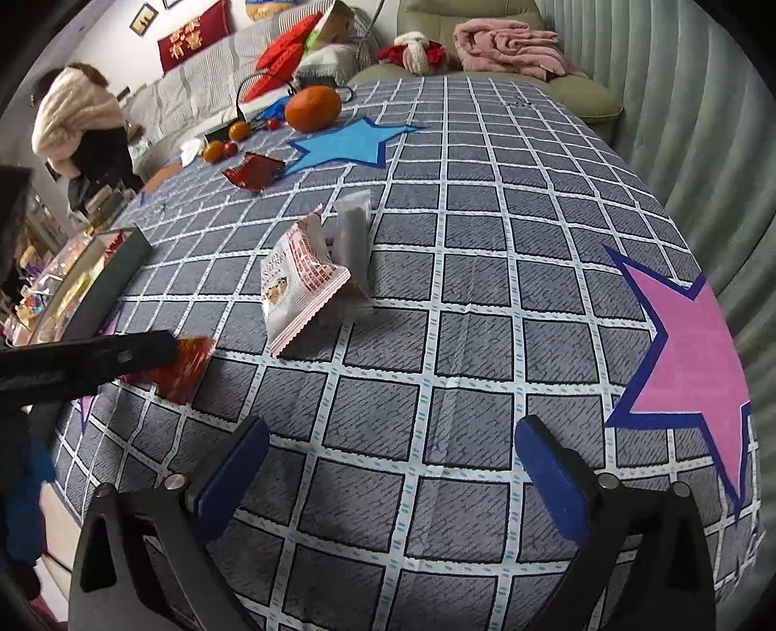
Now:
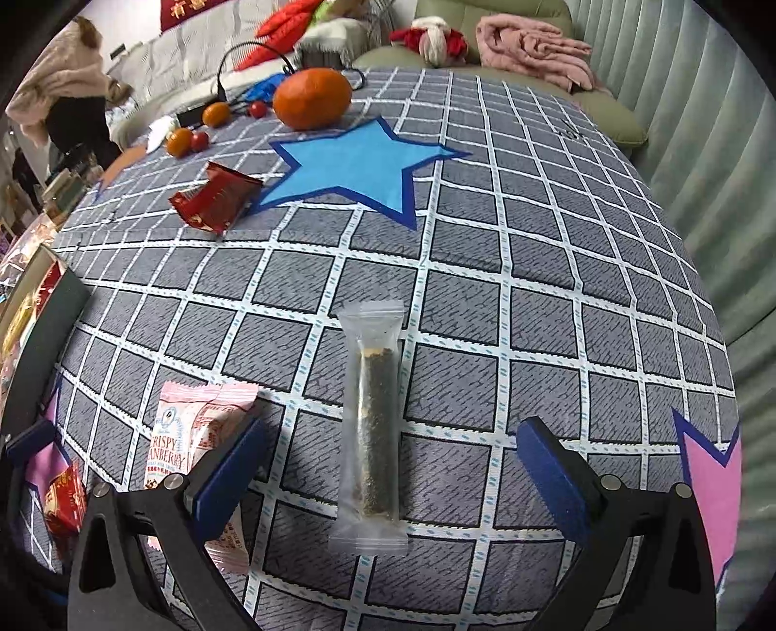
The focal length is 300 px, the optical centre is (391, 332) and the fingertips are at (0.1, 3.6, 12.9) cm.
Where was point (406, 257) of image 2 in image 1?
[378, 180]
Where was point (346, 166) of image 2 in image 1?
[341, 146]
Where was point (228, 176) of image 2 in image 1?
[261, 159]
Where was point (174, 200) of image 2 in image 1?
[226, 173]
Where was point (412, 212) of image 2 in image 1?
[383, 161]
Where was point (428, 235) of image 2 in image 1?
[392, 169]
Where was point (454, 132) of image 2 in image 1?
[419, 116]
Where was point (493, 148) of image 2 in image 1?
[448, 121]
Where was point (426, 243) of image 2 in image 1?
[390, 173]
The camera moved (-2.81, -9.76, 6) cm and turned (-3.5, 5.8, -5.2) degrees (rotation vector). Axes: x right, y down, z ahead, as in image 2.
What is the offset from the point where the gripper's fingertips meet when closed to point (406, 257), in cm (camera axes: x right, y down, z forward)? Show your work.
Match in image 1: (378, 180)
Lens distortion: too large to triangulate
Depth ≈ 15.0 cm
Right of the camera = (x − centre x) × depth / focal length = (406 − 391) × 15.0 / 300 = 0.8 cm
Down from the camera = (y − centre y) × depth / focal length = (257 − 332) × 15.0 / 300 = -3.8 cm
From the fingertips = (right, down, depth) − fingertips = (0.8, -3.8, 15.0) − (0.1, 3.6, 12.9) = (0.7, -7.4, 2.1) cm
Is that point where the fingertips would close? no
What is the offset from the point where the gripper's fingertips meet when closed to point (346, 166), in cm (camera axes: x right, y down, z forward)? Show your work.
Match in image 1: (341, 146)
Lens distortion: too large to triangulate
Depth ≈ 19.4 cm
Right of the camera ≈ -3.3 cm
Down from the camera ≈ -12.1 cm
From the fingertips = (right, down, depth) − fingertips = (-3.3, -12.1, 19.4) − (0.1, 3.6, 12.9) = (-3.4, -15.7, 6.5) cm
Is that point where the fingertips would close? no
